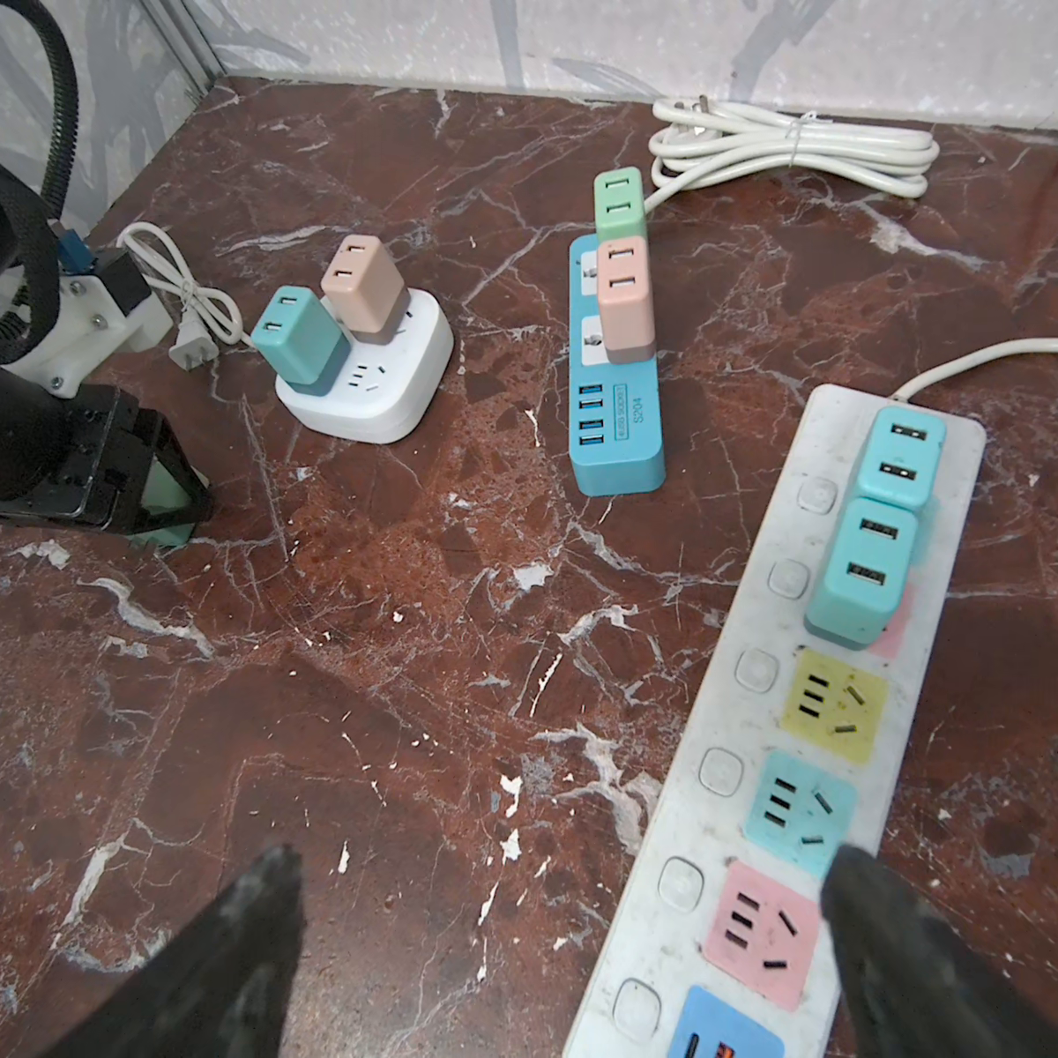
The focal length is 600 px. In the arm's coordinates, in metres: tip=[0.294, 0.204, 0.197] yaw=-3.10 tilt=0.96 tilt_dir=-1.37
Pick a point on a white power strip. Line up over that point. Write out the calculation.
White power strip: at (651, 964)
Where the gripper would land: (638, 866)
Error right in the picture ≈ 0.003 m
Error up in the picture ≈ -0.030 m
Picture right, in the arm's axes = (cos(yaw), sin(yaw)) = (cos(-3.10), sin(-3.10)) = (-0.999, -0.042)
Picture up, in the arm's axes = (-sin(yaw), cos(yaw)) = (0.042, -0.999)
Move = error right × picture right + error up × picture up = 0.003 × (-0.999, -0.042) + (-0.030) × (0.042, -0.999) = (-0.004, 0.030) m
New position = tip + move = (0.294, 0.204) + (-0.004, 0.030) = (0.290, 0.234) m
Distance to move = √((-0.004)² + 0.030²) = 0.030 m
Already lined up (within 0.02 m)? 0.030 ≥ 0.02, so no
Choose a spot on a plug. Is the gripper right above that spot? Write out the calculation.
Plug: at (622, 258)
Where the gripper would land: (638, 866)
Error right in the picture ≈ 0.015 m (measured parallel to the ground, though from here the point appears left of the landing spot)
Error up in the picture ≈ 0.255 m
Picture right, in the arm's axes = (cos(yaw), sin(yaw)) = (cos(-3.10), sin(-3.10)) = (-0.999, -0.042)
Picture up, in the arm's axes = (-sin(yaw), cos(yaw)) = (0.042, -0.999)
Move = error right × picture right + error up × picture up = 0.015 × (-0.999, -0.042) + 0.255 × (0.042, -0.999) = (-0.004, -0.255) m
New position = tip + move = (0.294, 0.204) + (-0.004, -0.255) = (0.290, -0.051) m
Distance to move = √((-0.004)² + (-0.255)²) = 0.255 m
Lined up (within 0.02 m)? 0.255 ≥ 0.02, so no
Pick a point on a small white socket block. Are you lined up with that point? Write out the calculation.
Small white socket block: at (369, 409)
Where the gripper would land: (638, 866)
Error right in the picture ≈ -0.145 m
Error up in the picture ≈ 0.230 m
Picture right, in the arm's axes = (cos(yaw), sin(yaw)) = (cos(-3.10), sin(-3.10)) = (-0.999, -0.042)
Picture up, in the arm's axes = (-sin(yaw), cos(yaw)) = (0.042, -0.999)
Move = error right × picture right + error up × picture up = -0.145 × (-0.999, -0.042) + 0.230 × (0.042, -0.999) = (0.155, -0.224) m
New position = tip + move = (0.294, 0.204) + (0.155, -0.224) = (0.449, -0.020) m
Distance to move = √(0.155² + (-0.224)²) = 0.272 m
Lined up (within 0.02 m)? 0.272 ≥ 0.02, so no
